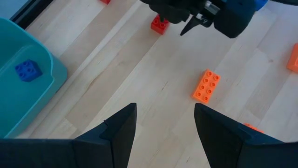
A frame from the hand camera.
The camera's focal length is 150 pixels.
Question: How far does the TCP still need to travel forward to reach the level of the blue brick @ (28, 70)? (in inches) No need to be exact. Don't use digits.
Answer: seven inches

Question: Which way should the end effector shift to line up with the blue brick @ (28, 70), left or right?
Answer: left

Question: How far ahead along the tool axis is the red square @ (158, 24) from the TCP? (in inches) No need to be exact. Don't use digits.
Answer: ten inches

